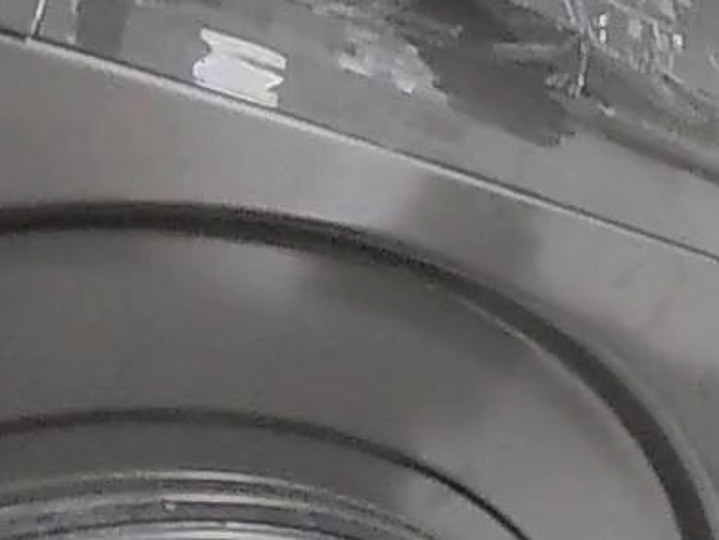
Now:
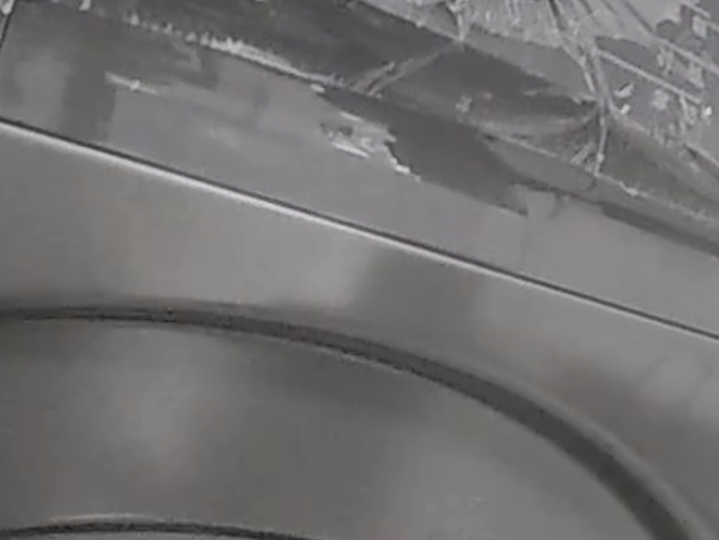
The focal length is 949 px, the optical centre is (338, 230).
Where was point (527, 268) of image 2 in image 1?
[516, 180]
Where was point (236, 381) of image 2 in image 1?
[255, 282]
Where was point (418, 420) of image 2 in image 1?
[418, 321]
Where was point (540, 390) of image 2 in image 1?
[528, 293]
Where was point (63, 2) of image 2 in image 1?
out of view
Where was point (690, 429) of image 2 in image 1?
[667, 334]
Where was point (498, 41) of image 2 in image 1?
out of view
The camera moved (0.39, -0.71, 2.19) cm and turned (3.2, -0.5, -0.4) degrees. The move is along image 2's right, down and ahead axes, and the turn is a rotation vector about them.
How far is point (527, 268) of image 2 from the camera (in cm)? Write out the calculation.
Match in image 1: (516, 180)
Lens distortion: small
Without the rotation = (516, 180) rotated by (-3.2, 0.5, 0.4) degrees = (525, 234)
Parallax in y = 234 − 268 = -34 px
Pixels from centre = 234 − 230 = 4 px
Depth = (focal length × move down − pixels from centre × move ahead) ÷ parallax = (949 × (-0.71) − 4 × 2.19) ÷ (-34) = (-673.79 − 8.76) ÷ (-34) = -682.55 ÷ (-34) = 20.1 cm
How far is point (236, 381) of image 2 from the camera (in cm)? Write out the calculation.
Match in image 1: (255, 282)
Lens distortion: small
Without the rotation = (255, 282) rotated by (-3.2, 0.5, 0.4) degrees = (262, 335)
Parallax in y = 335 − 381 = -46 px
Pixels from centre = 335 − 230 = 105 px
Depth = (focal length × move down − pixels from centre × move ahead) ÷ parallax = (949 × (-0.71) − 105 × 2.19) ÷ (-46) = (-673.79 − 229.95) ÷ (-46) = -903.74 ÷ (-46) = 19.6 cm
